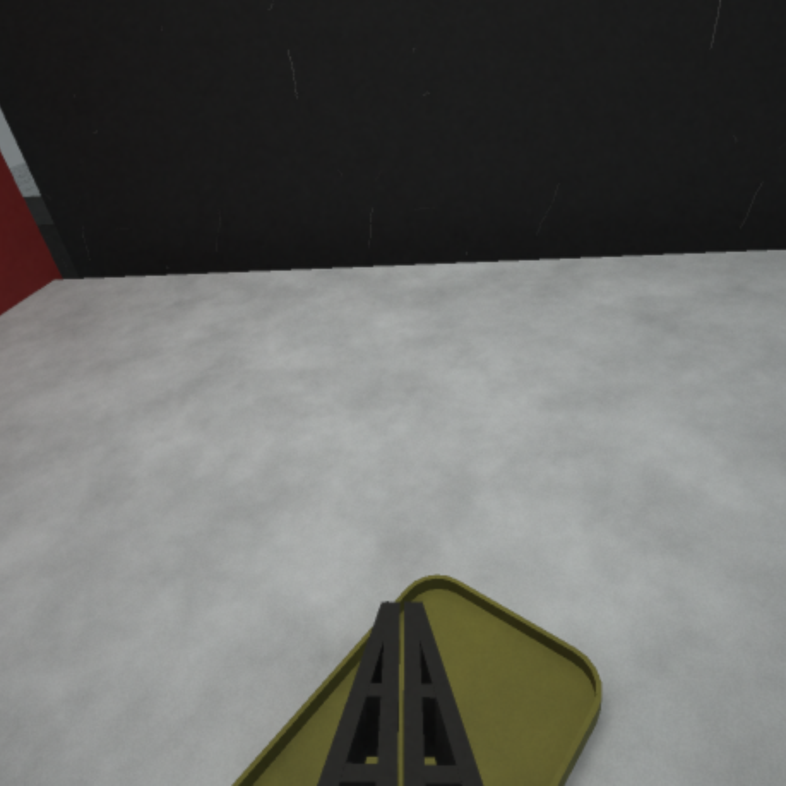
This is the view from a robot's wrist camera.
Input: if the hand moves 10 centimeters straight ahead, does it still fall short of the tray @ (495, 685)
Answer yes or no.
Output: no
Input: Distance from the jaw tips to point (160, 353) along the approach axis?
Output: That'd be 380 millimeters.
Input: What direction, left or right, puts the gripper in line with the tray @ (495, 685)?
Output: Right, that's it.
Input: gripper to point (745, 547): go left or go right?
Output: right
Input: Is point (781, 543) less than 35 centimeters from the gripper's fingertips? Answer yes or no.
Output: yes
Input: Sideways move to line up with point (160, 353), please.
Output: Roughly 211 millimeters to the left for point (160, 353).
